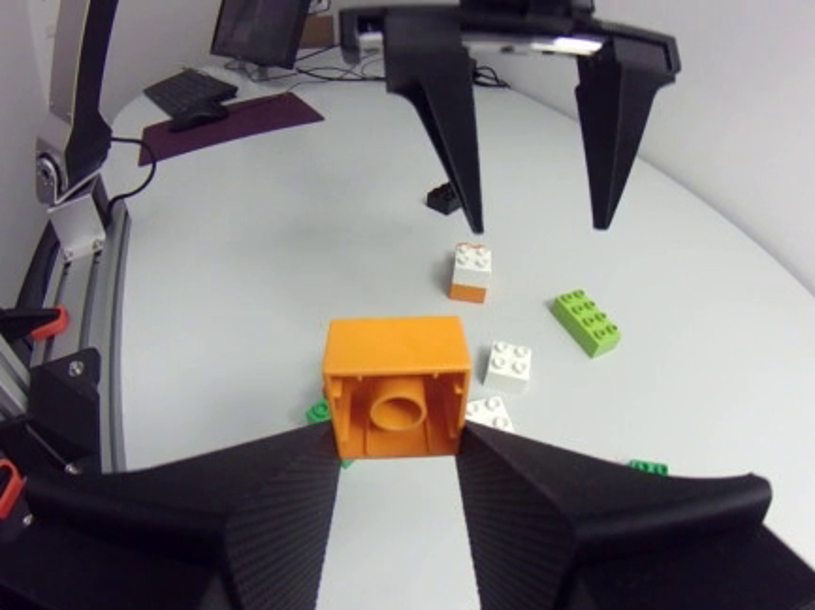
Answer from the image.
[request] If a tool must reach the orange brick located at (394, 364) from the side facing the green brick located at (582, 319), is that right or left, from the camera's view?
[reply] Right
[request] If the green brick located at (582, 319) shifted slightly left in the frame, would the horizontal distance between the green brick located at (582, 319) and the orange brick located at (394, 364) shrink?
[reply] Yes
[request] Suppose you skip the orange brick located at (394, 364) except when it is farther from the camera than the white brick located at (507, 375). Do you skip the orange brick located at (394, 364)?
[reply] Yes
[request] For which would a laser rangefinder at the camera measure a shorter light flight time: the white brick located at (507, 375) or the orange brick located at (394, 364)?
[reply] The orange brick
